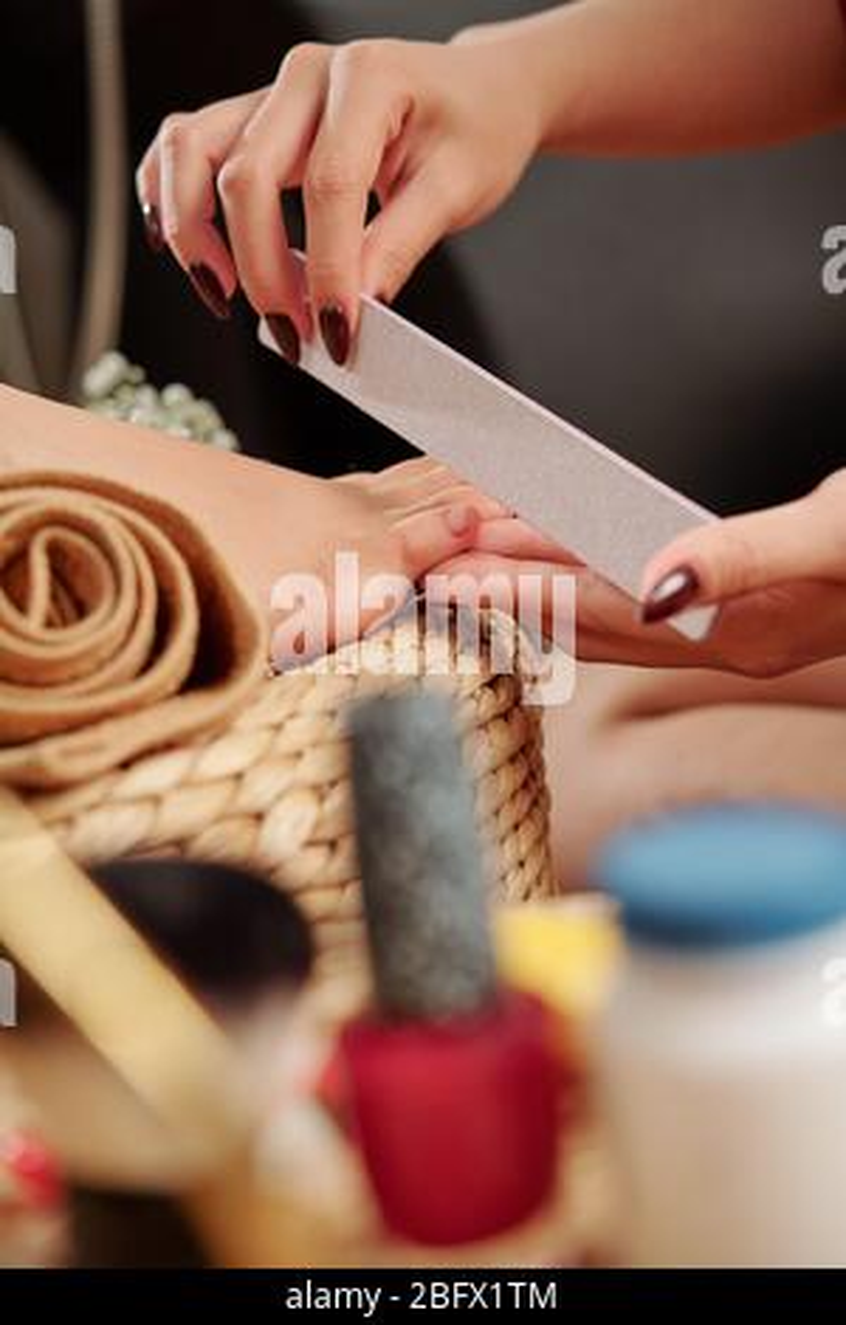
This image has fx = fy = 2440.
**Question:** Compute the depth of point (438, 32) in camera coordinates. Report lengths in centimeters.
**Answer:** 91.5 centimeters

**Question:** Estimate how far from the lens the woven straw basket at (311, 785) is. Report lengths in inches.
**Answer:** 28.5 inches

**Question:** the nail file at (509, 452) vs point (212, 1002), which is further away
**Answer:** the nail file at (509, 452)

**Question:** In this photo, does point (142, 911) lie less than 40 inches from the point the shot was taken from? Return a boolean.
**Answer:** true

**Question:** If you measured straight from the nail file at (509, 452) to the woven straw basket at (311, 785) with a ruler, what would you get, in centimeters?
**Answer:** 14.0 centimeters

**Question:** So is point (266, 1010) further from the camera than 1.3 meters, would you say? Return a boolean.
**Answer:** false

